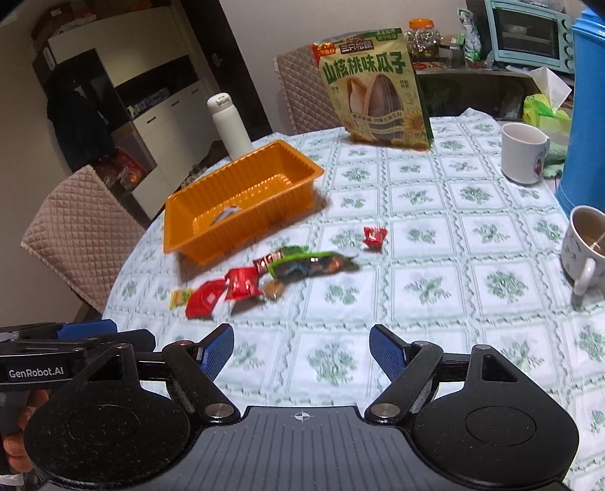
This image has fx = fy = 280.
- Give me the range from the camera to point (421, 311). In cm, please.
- 28.0 cm
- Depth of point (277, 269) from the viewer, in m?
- 0.344 m
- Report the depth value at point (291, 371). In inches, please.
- 11.0 in
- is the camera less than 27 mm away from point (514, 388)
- nope
